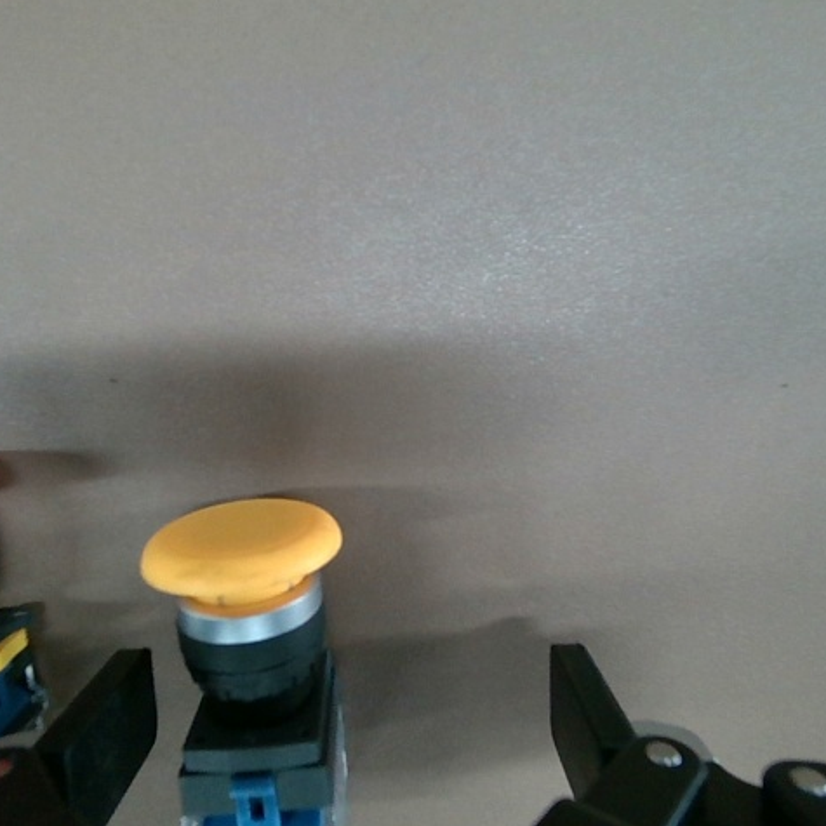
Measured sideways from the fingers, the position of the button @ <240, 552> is 0.02 meters left.
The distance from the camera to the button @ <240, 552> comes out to 0.13 meters.
